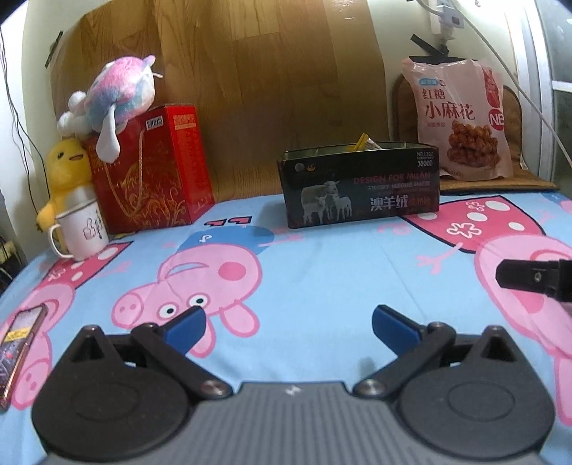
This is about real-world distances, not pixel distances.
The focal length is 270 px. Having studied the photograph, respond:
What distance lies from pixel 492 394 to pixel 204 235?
0.35 metres

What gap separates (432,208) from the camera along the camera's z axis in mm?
307

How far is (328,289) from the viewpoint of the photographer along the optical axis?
0.21m

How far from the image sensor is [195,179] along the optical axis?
41.7cm

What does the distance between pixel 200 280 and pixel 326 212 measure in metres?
0.16

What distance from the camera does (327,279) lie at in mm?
222

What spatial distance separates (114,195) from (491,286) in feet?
1.76

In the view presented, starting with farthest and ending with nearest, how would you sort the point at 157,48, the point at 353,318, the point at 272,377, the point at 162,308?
the point at 157,48 > the point at 162,308 > the point at 353,318 > the point at 272,377

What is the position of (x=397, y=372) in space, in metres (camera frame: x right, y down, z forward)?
(0.029, 0.035, 0.064)

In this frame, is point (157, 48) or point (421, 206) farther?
point (157, 48)

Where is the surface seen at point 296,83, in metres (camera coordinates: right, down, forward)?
(0.006, -0.288, 0.411)

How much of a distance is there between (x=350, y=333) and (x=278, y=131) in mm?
403

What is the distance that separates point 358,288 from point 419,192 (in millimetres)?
173

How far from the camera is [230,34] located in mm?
363

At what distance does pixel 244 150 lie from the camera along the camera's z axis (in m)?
0.48

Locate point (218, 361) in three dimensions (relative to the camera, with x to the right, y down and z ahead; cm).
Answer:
(-4.8, 7.5, 15.8)

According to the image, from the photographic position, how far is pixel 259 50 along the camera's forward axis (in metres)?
0.38

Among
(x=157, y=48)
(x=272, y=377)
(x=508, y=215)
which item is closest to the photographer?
(x=272, y=377)

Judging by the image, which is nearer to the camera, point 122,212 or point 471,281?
point 471,281

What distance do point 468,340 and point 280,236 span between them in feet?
0.82

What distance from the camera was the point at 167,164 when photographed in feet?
1.19

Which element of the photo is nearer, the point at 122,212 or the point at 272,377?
the point at 272,377

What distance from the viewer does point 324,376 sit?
140mm
